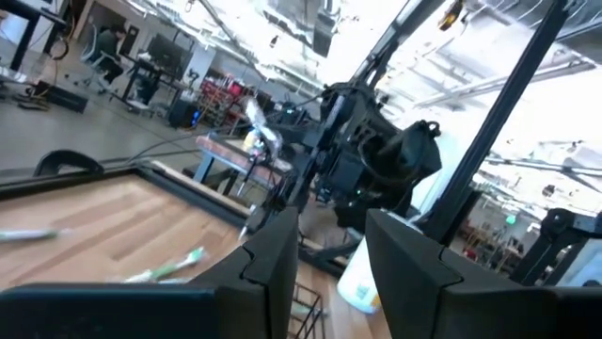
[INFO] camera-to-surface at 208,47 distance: 5.19 m.
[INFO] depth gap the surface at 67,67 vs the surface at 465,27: 1.10 m.
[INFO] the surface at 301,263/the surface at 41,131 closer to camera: The surface at 301,263.
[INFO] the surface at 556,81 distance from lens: 3.32 m.
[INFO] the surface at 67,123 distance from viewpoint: 3.51 m.
